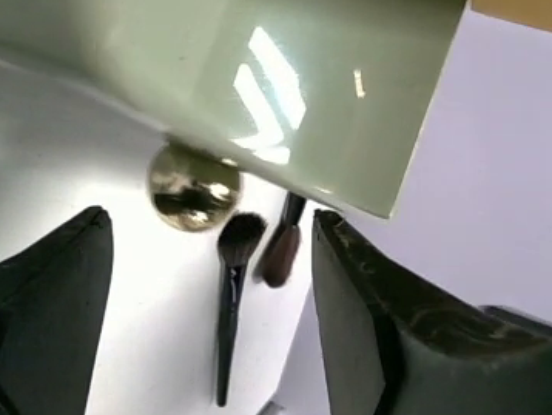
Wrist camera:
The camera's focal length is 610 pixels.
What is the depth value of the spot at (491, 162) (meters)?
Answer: 0.66 meters
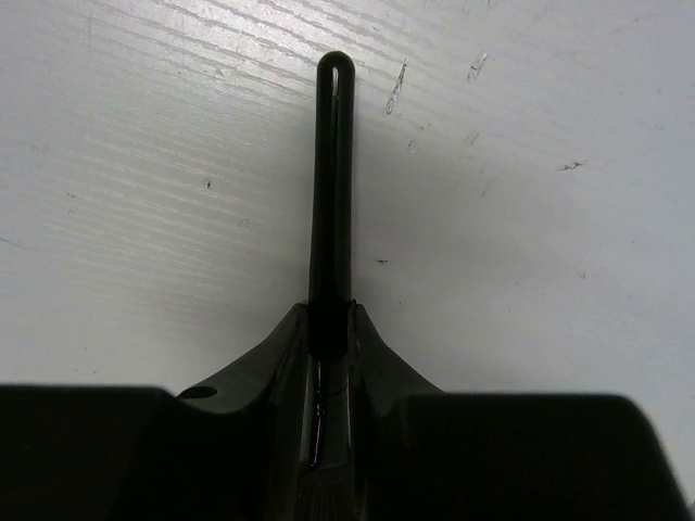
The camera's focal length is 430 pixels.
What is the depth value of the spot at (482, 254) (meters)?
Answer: 0.15 meters
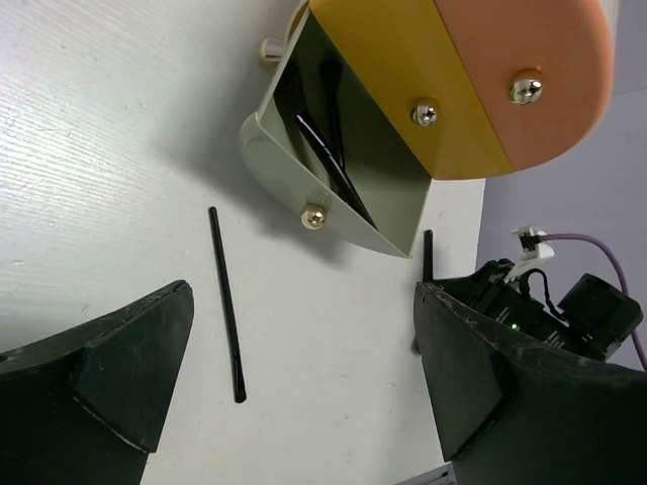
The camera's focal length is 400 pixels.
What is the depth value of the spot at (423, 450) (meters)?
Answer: 0.62 meters
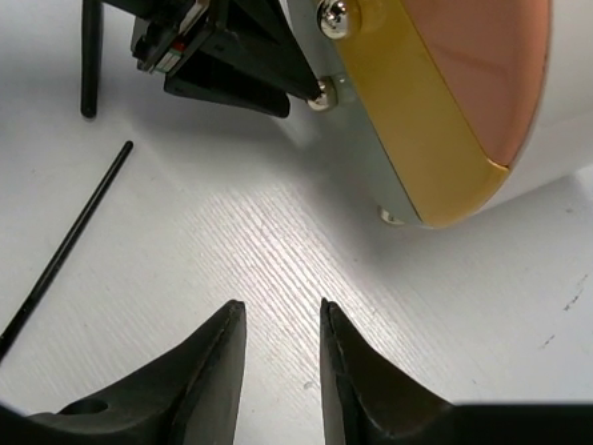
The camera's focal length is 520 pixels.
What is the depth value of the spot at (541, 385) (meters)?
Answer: 0.35 meters
